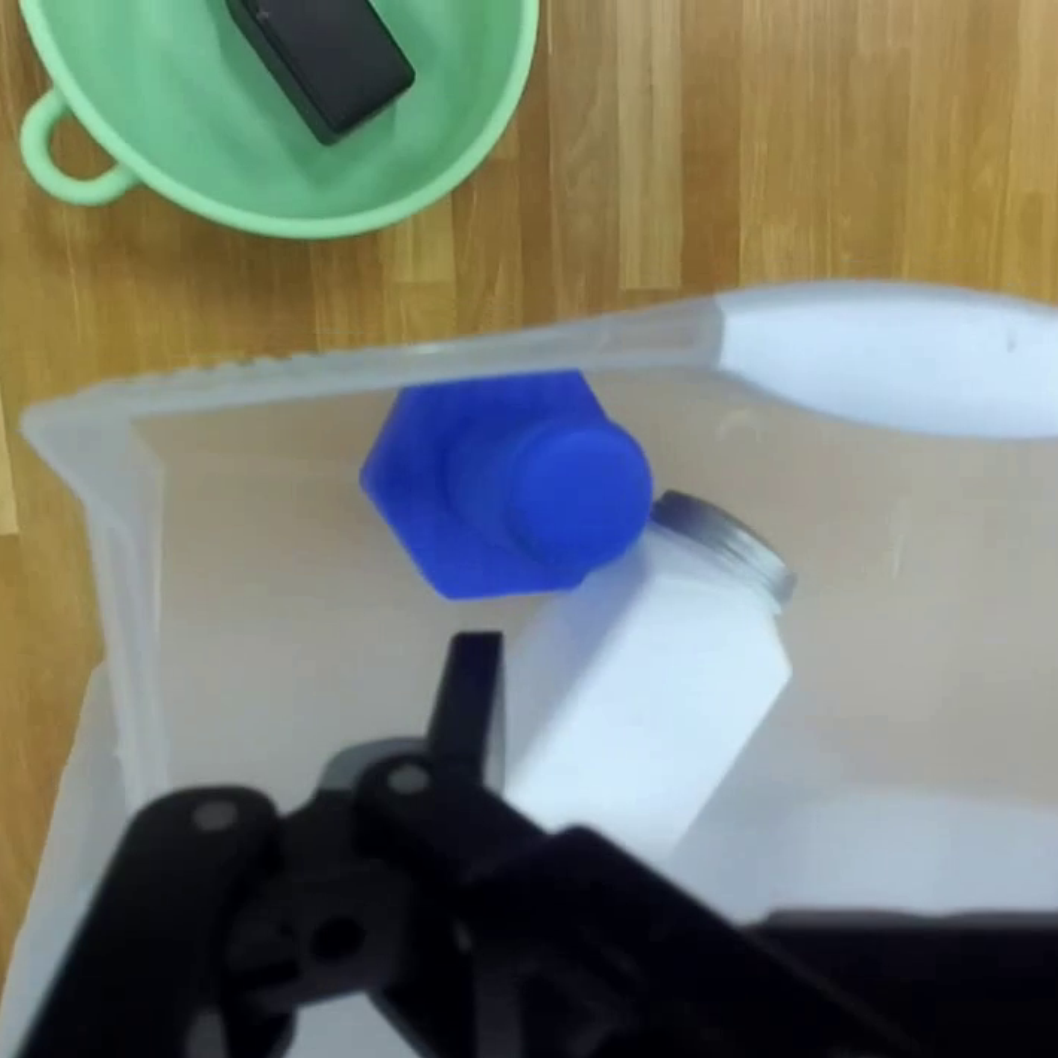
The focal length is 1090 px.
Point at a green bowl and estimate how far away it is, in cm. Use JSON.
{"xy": [161, 79], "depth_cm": 37.4}
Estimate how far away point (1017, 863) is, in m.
0.27
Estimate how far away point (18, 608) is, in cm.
39.6
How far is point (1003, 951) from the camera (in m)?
0.09
